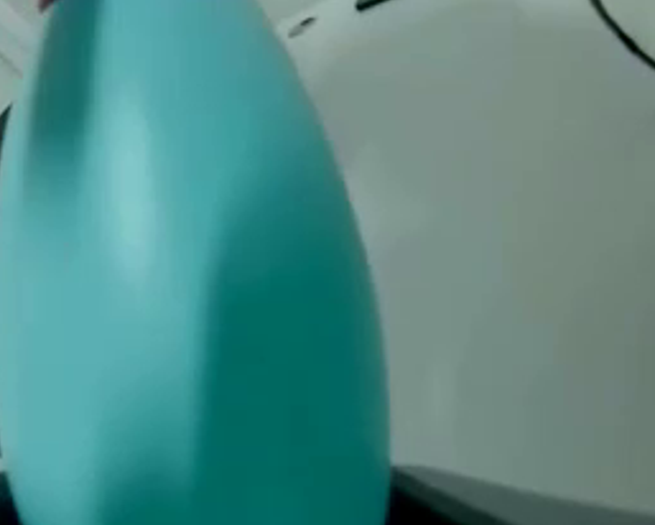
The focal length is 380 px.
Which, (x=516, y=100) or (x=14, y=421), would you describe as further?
(x=516, y=100)

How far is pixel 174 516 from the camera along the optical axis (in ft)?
0.134

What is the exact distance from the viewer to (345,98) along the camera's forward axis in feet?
1.510

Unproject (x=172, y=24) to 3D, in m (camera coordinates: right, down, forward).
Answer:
(-0.019, -0.033, 0.044)

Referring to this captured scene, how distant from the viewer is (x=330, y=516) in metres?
0.052

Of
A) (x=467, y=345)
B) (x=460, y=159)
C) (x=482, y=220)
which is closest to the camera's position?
(x=467, y=345)

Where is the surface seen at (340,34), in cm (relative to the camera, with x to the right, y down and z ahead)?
(3.8, -36.4, 59.1)

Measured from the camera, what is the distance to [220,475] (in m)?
0.042

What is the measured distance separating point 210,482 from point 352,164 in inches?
14.09

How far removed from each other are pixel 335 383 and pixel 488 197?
26.4 cm

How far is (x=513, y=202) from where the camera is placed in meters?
0.271

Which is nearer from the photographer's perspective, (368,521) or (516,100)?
(368,521)

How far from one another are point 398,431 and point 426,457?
0.070ft

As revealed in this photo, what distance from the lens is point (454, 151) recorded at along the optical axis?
324 mm

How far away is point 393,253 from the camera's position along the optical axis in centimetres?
29.1

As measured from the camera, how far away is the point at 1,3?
1.419 feet

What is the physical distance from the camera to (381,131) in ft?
1.267

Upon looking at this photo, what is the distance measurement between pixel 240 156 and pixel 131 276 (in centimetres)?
2.0

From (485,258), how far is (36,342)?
0.845 ft

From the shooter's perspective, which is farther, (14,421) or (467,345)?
(467,345)

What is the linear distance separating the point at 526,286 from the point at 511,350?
0.134ft

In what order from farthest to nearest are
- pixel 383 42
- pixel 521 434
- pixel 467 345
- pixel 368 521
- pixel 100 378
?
pixel 383 42, pixel 467 345, pixel 521 434, pixel 368 521, pixel 100 378

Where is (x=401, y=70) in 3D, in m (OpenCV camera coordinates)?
(0.093, -0.218, 0.438)
